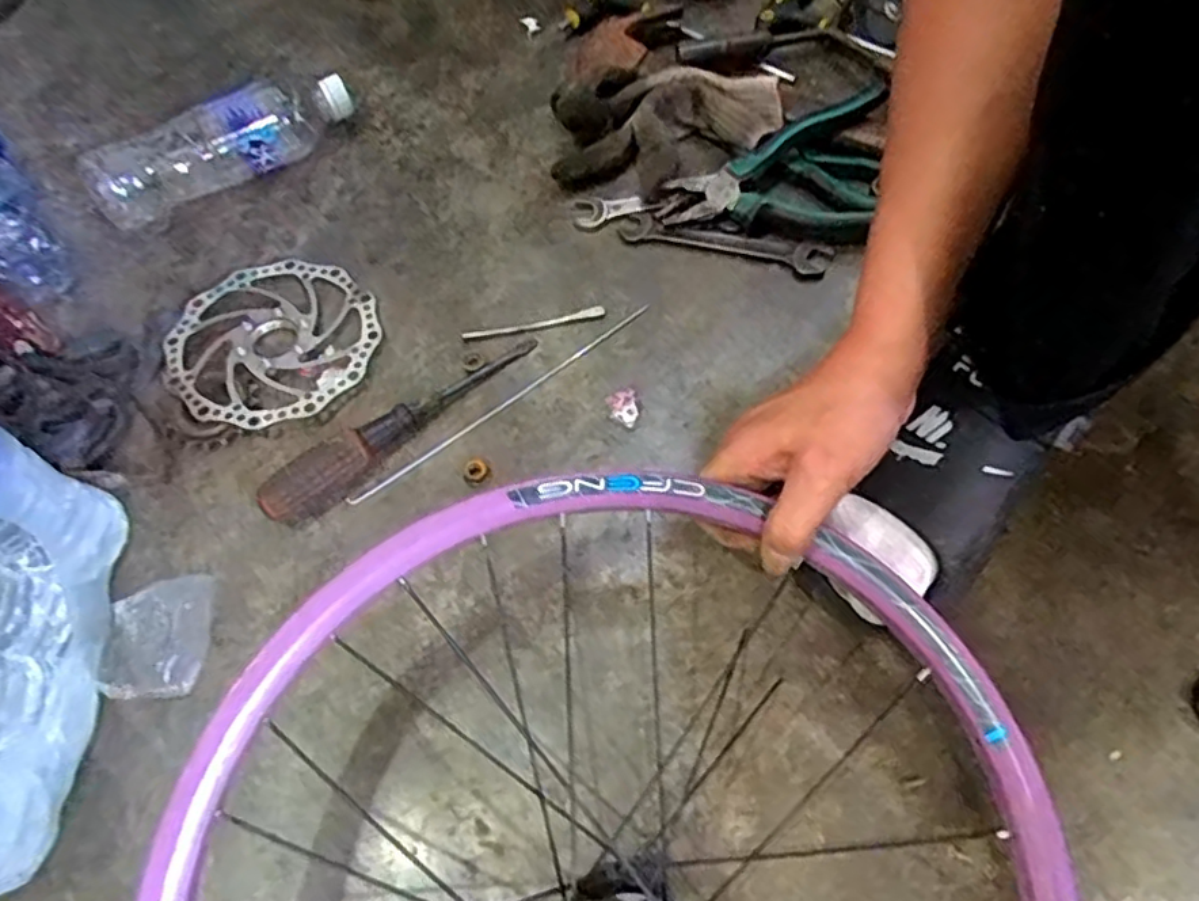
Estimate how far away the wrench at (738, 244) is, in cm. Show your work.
Edges: (619, 227), (829, 264)
Real size parallel to the image plane ≈ 16.2 cm
Size in pixels = √((829 − 619)² + (264 − 227)²) = 213 px
Focal length ≈ 770 px
Depth = focal length × real size ÷ size in pixels = 770 × 16.2 ÷ 213 = 58.6 cm
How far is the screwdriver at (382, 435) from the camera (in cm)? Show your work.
Edges: (273, 520), (533, 339)
Real size parallel to the image plane ≈ 21.6 cm
Size in pixels = √((533 − 273)² + (520 − 339)²) = 317 px
Depth = focal length × real size ÷ size in pixels = 770 × 21.6 ÷ 317 = 52.5 cm
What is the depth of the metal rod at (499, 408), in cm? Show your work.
Edges: (349, 504), (645, 311)
Real size parallel to the image plane ≈ 25.0 cm
Size in pixels = √((645 − 349)² + (504 − 311)²) = 353 px
Depth = focal length × real size ÷ size in pixels = 770 × 25.0 ÷ 353 = 54.5 cm
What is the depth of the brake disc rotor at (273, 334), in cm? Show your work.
Edges: (163, 341), (382, 341)
Real size parallel to the image plane ≈ 16.3 cm
Size in pixels = 382 − 163 = 219 px
Depth = focal length × real size ÷ size in pixels = 770 × 16.3 ÷ 219 = 57.3 cm
